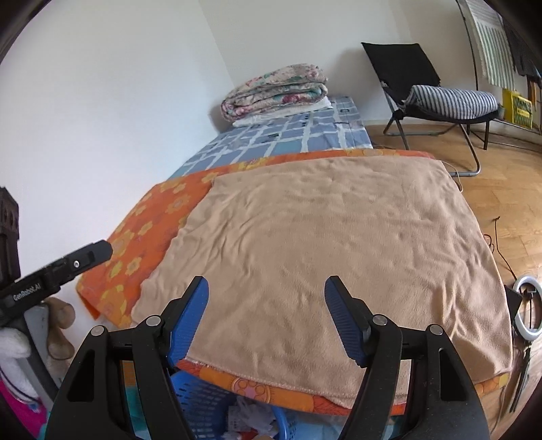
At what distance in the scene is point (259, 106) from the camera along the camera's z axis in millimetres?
1214

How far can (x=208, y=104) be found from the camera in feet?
4.322

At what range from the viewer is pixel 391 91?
901 mm

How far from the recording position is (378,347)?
0.057m

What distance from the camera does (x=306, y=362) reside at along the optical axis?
20.4 centimetres

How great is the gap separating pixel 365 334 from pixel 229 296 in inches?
10.51

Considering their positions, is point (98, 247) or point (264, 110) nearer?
point (98, 247)

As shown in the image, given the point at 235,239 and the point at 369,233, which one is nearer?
the point at 369,233

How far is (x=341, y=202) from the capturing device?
38.7 centimetres

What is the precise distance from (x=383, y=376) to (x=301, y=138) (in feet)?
2.875

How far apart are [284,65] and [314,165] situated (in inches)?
58.49

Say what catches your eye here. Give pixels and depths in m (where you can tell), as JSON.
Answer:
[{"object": "ring light", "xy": [527, 305]}, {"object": "blanket", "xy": [332, 254], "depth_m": 0.308}]

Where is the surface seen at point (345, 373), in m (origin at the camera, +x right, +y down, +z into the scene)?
(0.089, 0.169, 0.180)

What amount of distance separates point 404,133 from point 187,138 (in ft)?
5.172

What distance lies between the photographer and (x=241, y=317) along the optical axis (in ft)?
0.897

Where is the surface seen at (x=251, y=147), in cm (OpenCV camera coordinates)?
(-7.1, -36.1, 92.0)

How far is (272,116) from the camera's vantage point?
124.7 centimetres

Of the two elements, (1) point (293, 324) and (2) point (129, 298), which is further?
(2) point (129, 298)
